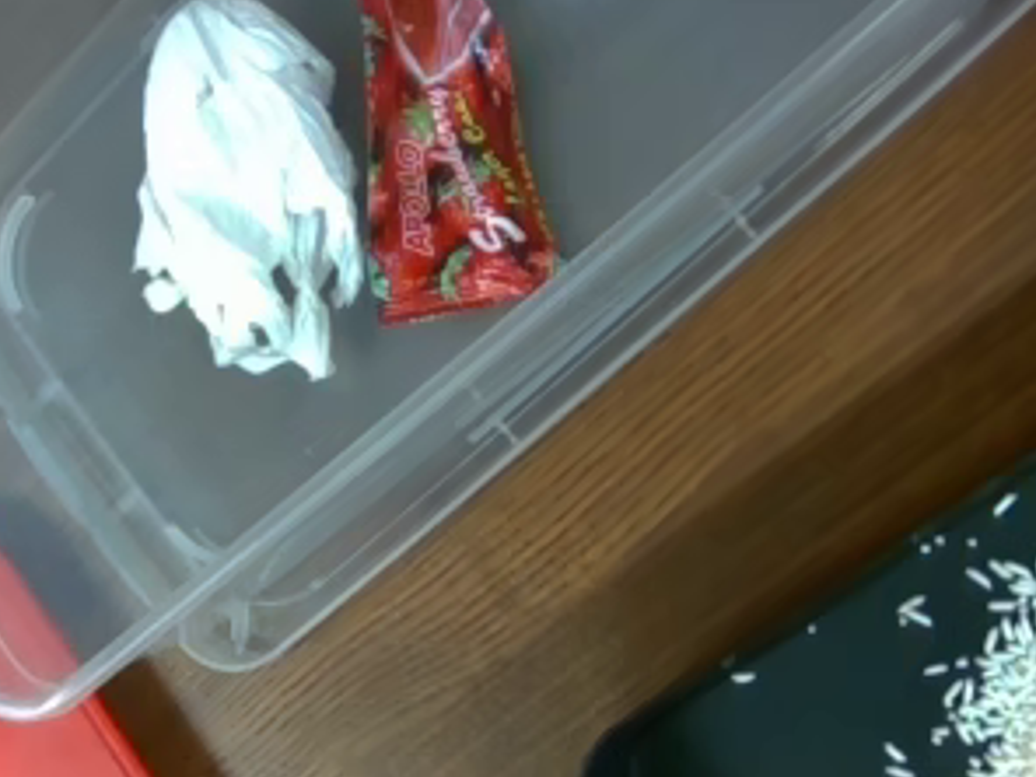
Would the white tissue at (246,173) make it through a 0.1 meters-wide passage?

yes

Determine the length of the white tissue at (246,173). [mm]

100 millimeters

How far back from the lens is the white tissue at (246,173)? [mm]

317 millimeters

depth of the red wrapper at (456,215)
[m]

0.302 meters

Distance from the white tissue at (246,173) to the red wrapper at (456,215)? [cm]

6.2 centimeters

